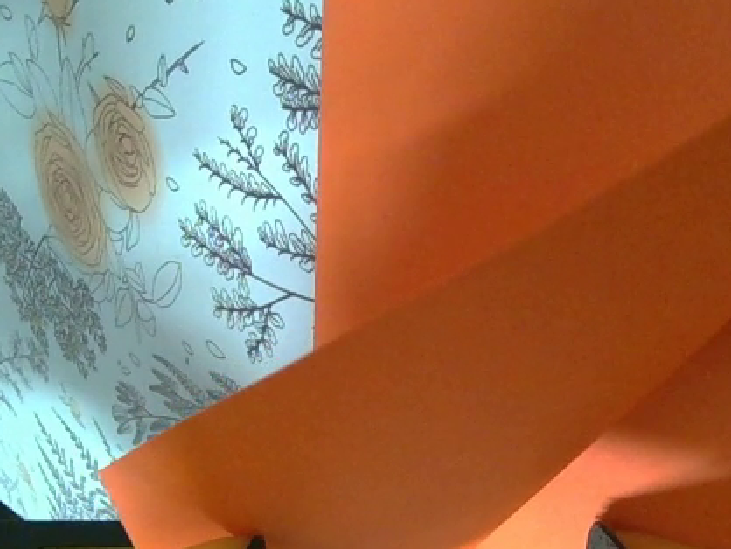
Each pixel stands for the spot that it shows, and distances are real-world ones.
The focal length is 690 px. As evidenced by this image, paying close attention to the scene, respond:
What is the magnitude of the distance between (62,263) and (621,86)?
0.185m

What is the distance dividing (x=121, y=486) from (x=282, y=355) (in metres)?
0.052

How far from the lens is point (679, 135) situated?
0.212ft

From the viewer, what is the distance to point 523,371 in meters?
0.075

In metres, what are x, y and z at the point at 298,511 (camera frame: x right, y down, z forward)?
(-0.008, 0.030, 0.086)

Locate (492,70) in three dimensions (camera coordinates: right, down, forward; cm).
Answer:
(1.5, -2.3, 7.8)

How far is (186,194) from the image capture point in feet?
0.471

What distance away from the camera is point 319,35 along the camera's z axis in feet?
0.332

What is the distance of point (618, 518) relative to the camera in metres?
0.083

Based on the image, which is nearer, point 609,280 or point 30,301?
point 609,280

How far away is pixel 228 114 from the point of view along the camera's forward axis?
12.4 cm

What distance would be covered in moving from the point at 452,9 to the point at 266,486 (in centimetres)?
6.1

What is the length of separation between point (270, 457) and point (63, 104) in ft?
0.421

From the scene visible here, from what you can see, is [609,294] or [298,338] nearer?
[609,294]

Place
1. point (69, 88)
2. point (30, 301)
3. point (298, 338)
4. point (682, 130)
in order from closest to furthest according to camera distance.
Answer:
point (682, 130) < point (298, 338) < point (69, 88) < point (30, 301)

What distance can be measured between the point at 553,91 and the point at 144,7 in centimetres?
9.1

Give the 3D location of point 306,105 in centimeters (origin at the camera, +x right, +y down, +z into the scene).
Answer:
(-0.9, -2.6, 10.7)

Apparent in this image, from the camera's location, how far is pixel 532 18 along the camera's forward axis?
0.072m

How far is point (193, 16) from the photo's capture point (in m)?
0.123

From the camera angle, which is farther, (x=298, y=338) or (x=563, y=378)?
(x=298, y=338)

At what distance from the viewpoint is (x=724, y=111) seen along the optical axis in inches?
2.38

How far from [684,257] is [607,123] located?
0.016 metres

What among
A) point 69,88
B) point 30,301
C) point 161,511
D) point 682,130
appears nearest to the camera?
point 682,130
